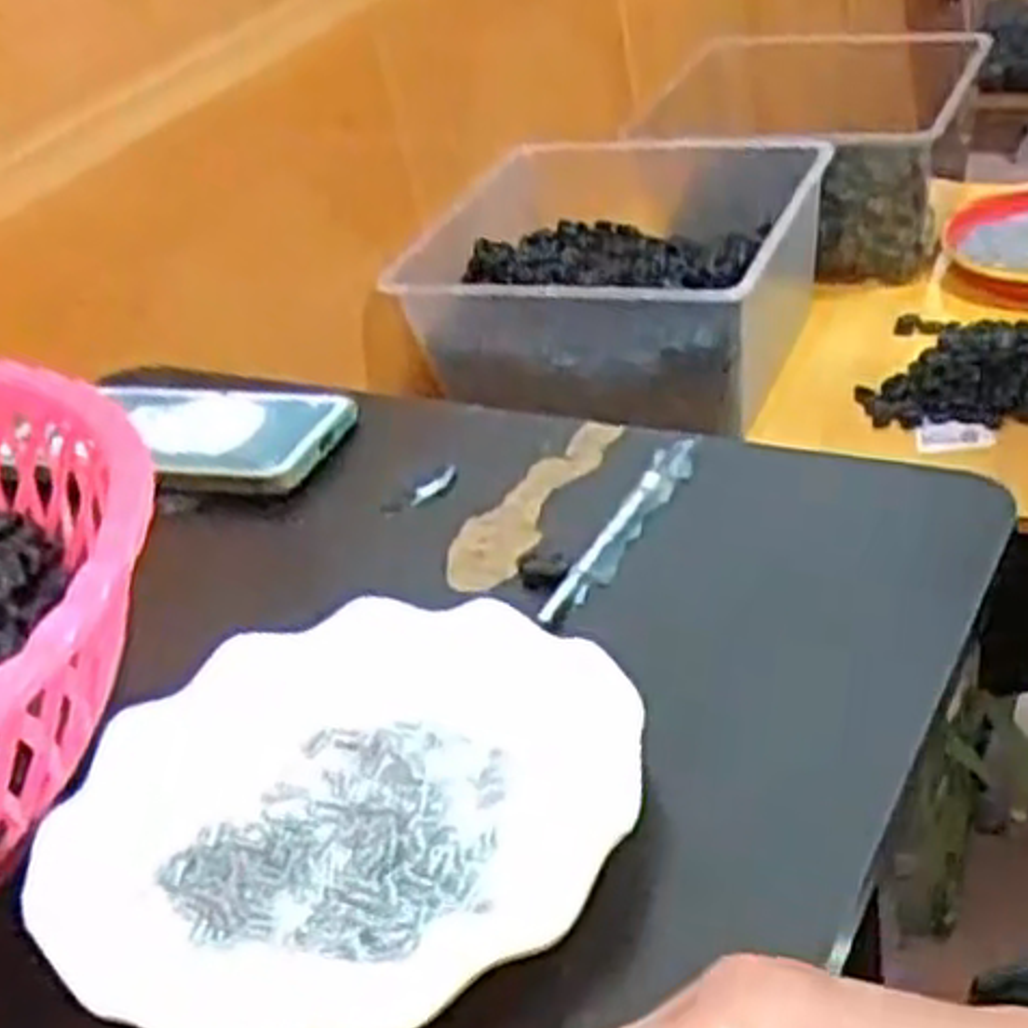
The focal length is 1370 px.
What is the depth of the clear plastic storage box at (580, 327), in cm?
119.3
